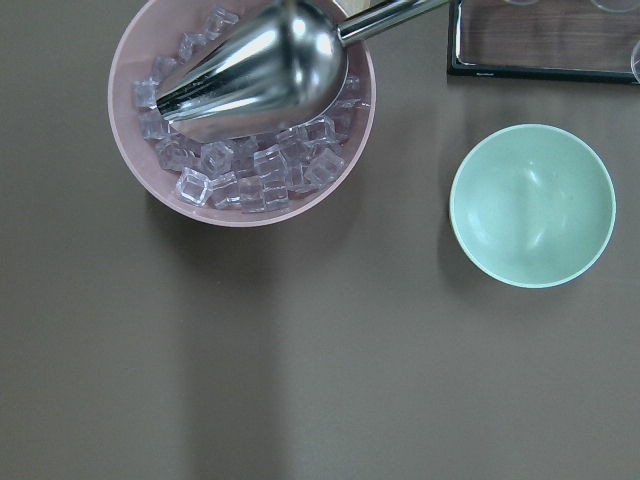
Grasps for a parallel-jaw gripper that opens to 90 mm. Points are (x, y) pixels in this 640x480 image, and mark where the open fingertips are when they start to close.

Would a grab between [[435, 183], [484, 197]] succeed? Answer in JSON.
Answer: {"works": true}

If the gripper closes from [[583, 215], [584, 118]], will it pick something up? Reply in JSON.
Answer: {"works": false, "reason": "finger_hits_object"}

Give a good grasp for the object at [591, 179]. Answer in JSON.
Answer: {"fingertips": [[505, 209], [511, 112]]}

